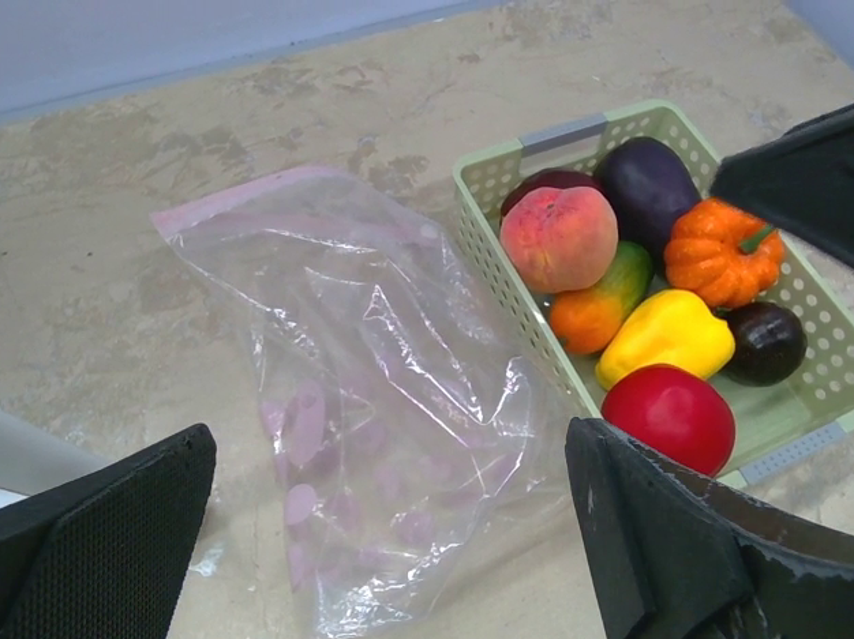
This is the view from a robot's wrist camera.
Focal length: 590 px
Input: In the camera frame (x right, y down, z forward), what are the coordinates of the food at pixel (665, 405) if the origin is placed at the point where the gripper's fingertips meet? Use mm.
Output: 149, 20, 202
